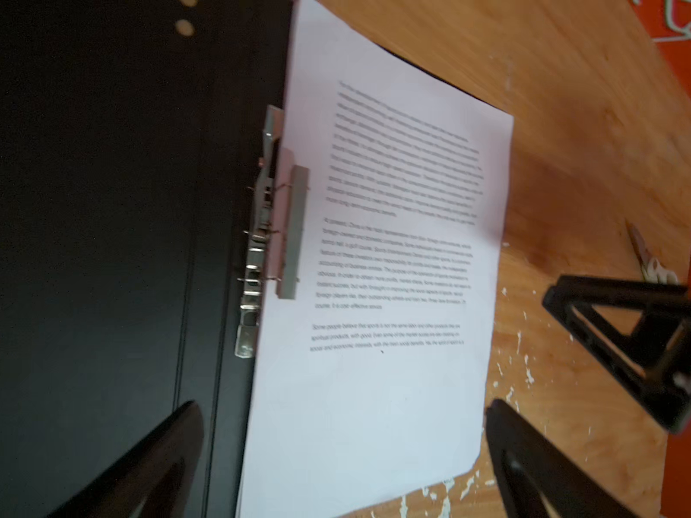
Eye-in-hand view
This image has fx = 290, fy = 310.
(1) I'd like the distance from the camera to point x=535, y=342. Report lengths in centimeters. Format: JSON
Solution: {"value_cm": 32.1}
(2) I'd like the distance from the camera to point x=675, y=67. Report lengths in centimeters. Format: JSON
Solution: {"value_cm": 48.1}
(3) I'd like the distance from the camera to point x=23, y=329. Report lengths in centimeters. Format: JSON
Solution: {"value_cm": 12.6}
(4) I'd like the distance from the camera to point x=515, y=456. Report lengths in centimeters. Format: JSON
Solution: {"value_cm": 8.5}
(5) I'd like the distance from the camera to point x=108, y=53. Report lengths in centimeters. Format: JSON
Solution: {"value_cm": 13.4}
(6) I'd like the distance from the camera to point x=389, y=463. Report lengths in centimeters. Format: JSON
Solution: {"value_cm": 23.0}
